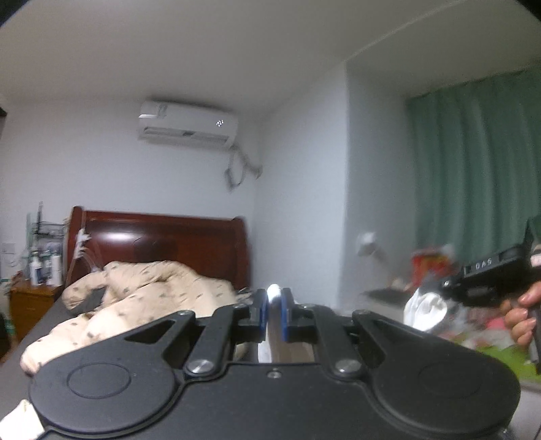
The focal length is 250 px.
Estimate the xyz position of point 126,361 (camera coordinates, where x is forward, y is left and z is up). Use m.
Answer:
(0.055, 0.042, -0.036)

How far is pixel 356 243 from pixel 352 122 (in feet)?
2.089

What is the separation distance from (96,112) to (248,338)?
2.326 meters

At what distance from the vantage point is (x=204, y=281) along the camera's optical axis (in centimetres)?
116.6

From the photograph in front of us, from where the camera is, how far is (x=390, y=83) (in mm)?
1267

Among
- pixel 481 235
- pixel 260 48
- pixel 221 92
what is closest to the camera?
pixel 481 235

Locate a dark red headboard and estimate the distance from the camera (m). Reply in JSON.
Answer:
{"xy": [162, 240], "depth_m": 1.798}

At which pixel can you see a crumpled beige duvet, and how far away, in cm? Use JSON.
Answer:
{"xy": [142, 298], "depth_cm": 89.3}

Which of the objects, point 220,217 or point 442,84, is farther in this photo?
point 220,217

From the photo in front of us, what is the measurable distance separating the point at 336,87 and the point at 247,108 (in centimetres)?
92.0

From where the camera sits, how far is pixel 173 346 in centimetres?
7.0

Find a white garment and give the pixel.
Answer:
(273,293)

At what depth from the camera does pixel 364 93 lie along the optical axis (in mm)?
1226

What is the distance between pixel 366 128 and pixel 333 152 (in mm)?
234

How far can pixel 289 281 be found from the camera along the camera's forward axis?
1.591 m

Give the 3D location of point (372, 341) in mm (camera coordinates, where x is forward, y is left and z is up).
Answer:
(74, -32, -35)

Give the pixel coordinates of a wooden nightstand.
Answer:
(30, 304)

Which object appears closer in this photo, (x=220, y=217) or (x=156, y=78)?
(x=156, y=78)

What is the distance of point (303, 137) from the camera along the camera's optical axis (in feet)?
5.089

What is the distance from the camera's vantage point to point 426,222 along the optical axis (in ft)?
4.399

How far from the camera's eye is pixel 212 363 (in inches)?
2.40
